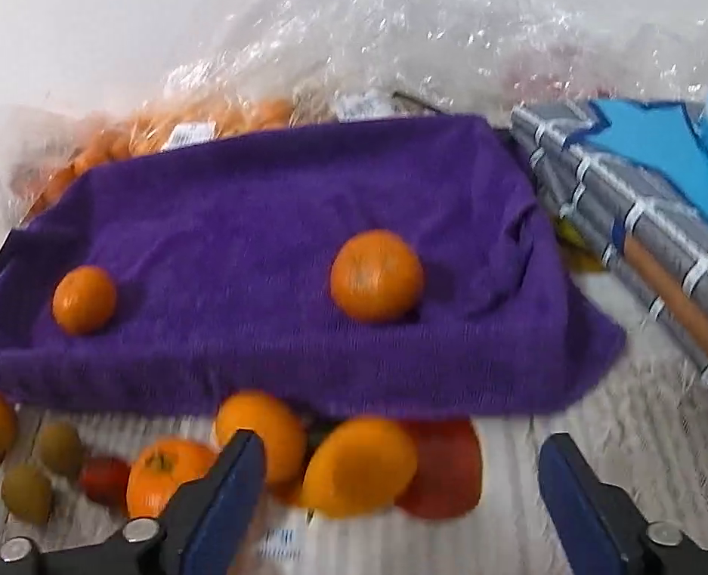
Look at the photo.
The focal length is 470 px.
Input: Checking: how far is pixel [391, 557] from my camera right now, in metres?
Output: I'd estimate 0.14 metres.
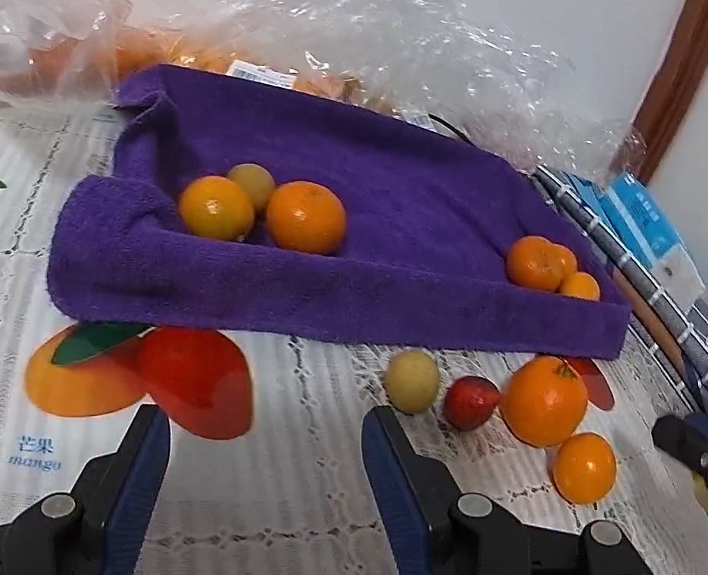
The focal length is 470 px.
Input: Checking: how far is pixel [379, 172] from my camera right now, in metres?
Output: I'd estimate 0.36 metres.
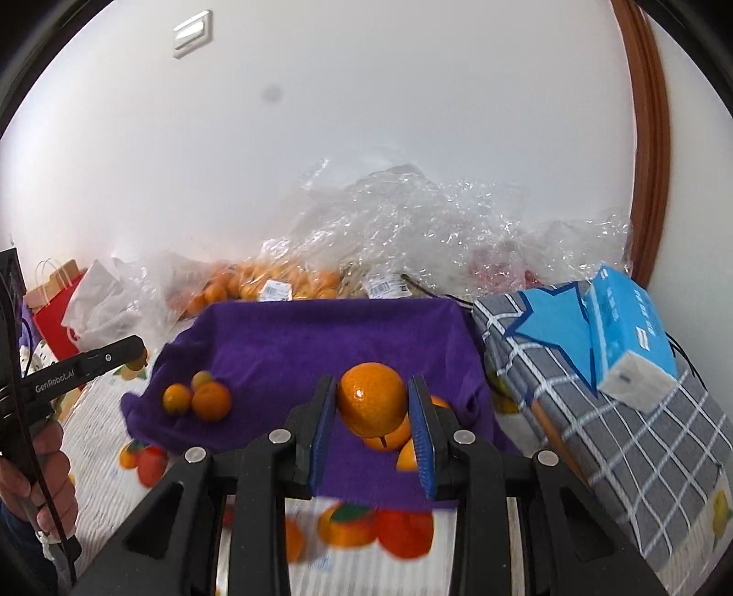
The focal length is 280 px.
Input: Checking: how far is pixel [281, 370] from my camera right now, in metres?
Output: I'd estimate 0.29 metres.
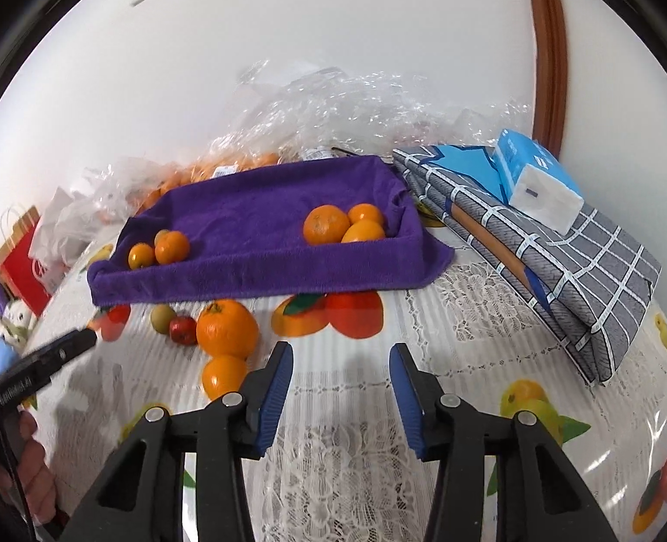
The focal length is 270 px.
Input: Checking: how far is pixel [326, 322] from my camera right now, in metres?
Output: I'd estimate 0.19 metres.
